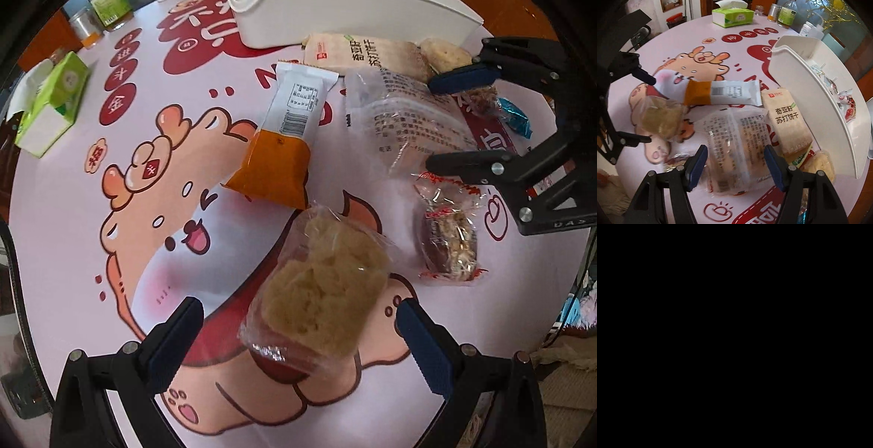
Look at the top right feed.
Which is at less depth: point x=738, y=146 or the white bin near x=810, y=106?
point x=738, y=146

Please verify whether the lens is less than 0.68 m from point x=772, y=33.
yes

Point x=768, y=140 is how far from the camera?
0.124 m

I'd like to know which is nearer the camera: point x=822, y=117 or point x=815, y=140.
point x=822, y=117

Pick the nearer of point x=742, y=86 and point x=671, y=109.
point x=671, y=109

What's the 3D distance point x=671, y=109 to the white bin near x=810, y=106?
0.225 m

